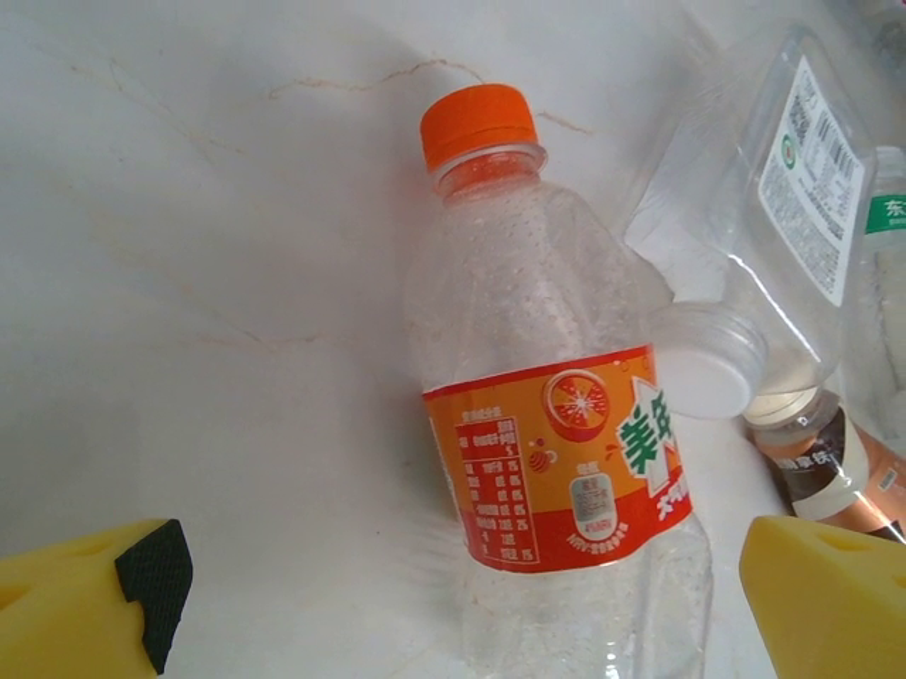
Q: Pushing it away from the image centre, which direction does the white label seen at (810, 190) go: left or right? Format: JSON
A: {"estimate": "right"}
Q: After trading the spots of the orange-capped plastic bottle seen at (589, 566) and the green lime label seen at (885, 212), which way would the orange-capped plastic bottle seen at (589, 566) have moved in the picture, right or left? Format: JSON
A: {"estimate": "right"}
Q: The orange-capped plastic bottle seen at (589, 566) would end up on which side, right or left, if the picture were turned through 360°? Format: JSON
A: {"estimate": "right"}
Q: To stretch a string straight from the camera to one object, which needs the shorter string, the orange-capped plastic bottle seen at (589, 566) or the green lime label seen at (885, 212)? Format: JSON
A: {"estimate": "the orange-capped plastic bottle"}
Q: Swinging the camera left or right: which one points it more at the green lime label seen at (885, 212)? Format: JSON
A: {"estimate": "right"}
